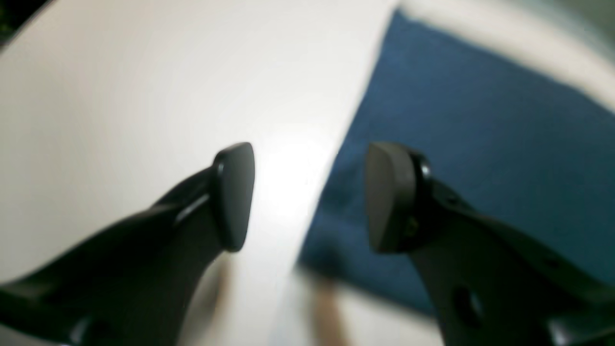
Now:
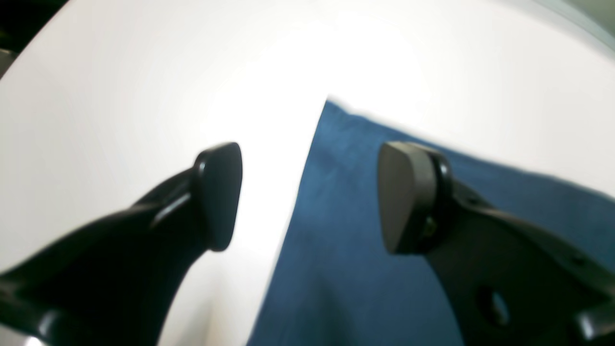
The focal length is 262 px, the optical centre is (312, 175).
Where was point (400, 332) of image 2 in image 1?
out of view
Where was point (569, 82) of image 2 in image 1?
out of view
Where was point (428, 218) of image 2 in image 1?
on the gripper
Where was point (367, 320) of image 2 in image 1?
out of view
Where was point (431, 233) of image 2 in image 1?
on the gripper
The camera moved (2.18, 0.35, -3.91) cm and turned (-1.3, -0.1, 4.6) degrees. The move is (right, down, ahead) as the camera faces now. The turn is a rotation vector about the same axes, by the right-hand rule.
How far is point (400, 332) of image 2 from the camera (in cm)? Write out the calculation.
In image 1: out of view, so can't triangulate
Depth ~ 18.9 cm
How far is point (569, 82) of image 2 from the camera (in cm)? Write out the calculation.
In image 1: out of view, so can't triangulate
Depth ~ 33.0 cm
